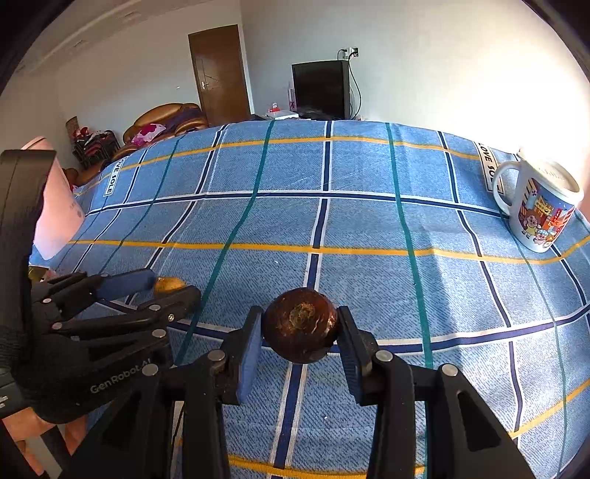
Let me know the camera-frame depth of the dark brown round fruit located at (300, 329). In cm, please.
Estimated at 10.1 cm.
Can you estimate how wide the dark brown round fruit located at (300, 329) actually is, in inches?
Somewhere near 1.4 in.
